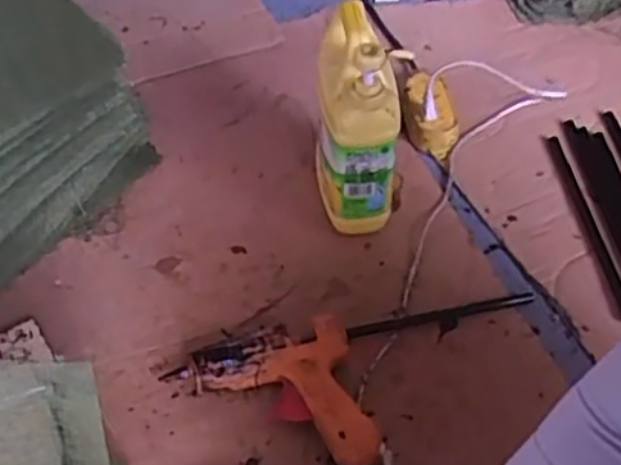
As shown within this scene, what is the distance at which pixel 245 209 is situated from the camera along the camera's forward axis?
93.4 cm

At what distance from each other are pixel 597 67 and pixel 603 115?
103 mm

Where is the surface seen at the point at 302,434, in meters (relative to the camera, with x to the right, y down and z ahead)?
(-0.008, 0.194, 0.752)

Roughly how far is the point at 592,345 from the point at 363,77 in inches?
14.02

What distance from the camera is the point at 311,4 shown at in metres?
1.193

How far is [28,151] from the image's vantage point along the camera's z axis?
0.812 meters

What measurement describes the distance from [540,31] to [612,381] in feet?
2.845

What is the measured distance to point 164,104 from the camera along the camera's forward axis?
3.419 ft

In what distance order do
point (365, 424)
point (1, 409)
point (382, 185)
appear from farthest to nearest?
point (382, 185) → point (365, 424) → point (1, 409)

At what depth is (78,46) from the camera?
813 millimetres

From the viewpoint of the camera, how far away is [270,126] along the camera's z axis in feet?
3.381

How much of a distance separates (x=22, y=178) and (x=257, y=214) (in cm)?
26.7

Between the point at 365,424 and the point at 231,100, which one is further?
the point at 231,100

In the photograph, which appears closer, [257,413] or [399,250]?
[257,413]

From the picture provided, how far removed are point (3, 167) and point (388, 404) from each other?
1.492 ft

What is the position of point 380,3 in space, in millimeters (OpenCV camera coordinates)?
(96, -325, 1172)

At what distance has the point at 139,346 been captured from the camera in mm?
813

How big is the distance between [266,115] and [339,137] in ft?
0.889

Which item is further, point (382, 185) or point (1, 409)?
point (382, 185)

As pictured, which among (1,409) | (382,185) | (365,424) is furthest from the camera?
(382,185)

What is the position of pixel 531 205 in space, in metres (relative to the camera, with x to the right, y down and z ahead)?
(0.252, -0.029, 0.944)

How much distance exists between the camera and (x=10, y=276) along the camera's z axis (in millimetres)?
854

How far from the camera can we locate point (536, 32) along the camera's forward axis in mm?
1152
